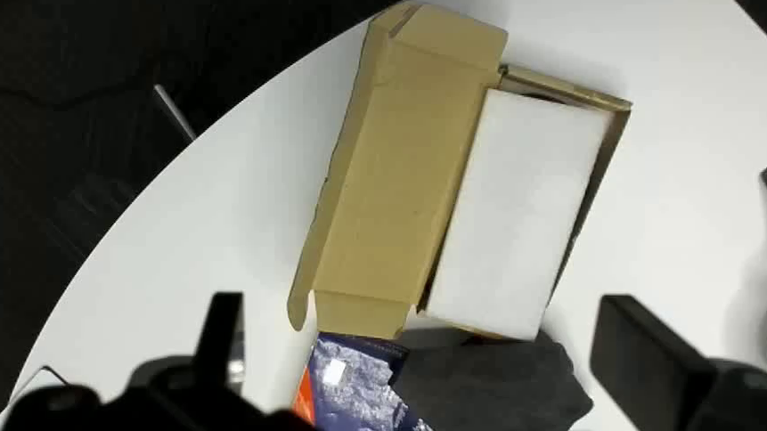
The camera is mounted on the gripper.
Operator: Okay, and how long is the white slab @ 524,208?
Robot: 23.1 centimeters
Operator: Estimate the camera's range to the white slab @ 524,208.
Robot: 62.2 centimeters
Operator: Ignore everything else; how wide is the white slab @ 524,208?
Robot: 11.2 centimeters
